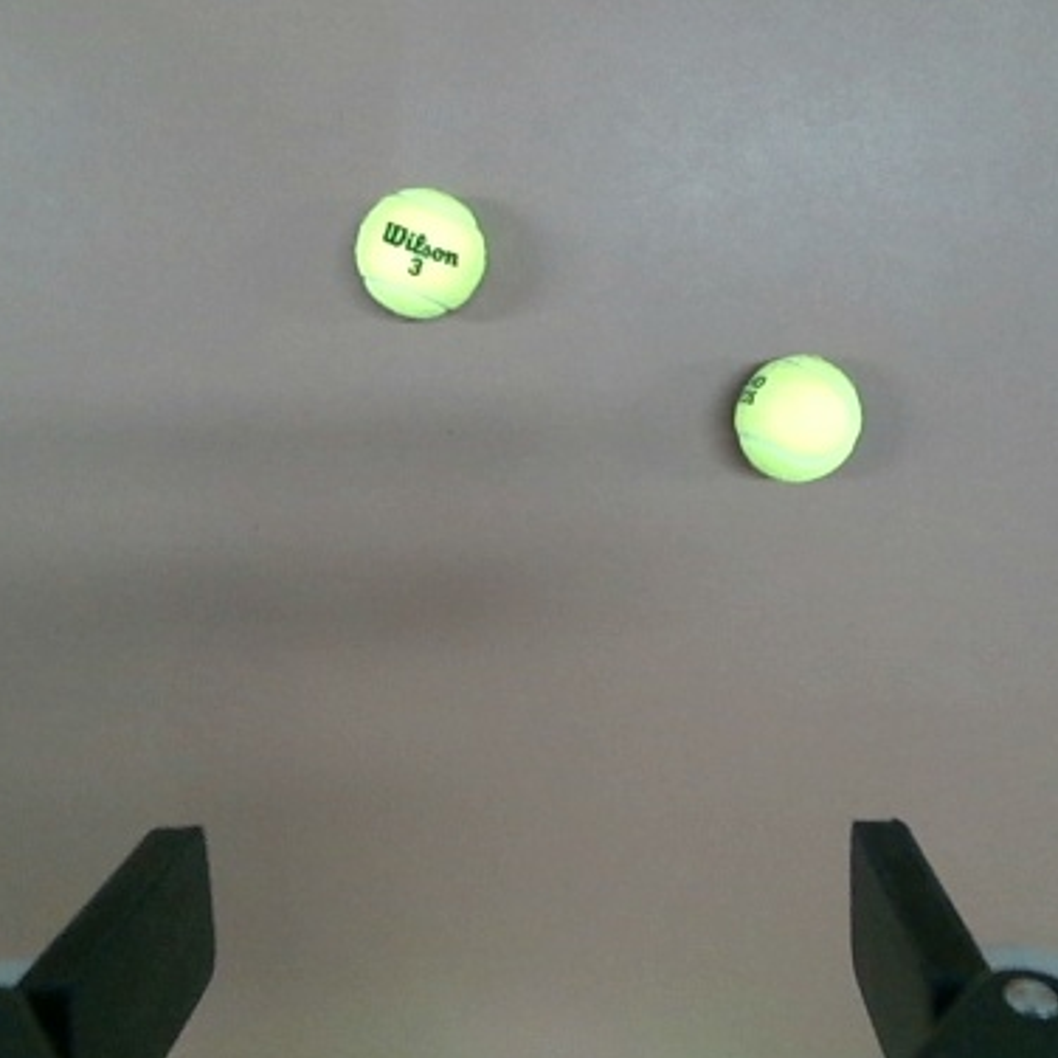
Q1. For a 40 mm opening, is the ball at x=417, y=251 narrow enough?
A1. No

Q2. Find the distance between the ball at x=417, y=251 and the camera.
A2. About 559 mm

